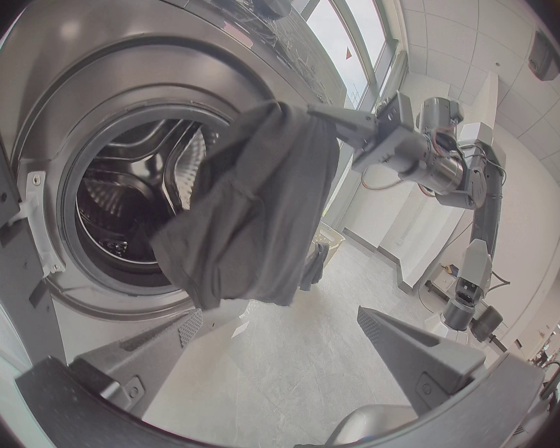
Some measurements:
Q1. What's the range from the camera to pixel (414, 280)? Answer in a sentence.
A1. In this image, the depth of pixel (414, 280) is roughly 1.44 m.

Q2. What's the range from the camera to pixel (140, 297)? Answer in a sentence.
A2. In this image, the depth of pixel (140, 297) is roughly 0.22 m.

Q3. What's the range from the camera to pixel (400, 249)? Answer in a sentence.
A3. In this image, the depth of pixel (400, 249) is roughly 2.23 m.

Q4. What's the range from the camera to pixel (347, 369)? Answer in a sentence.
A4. In this image, the depth of pixel (347, 369) is roughly 0.53 m.

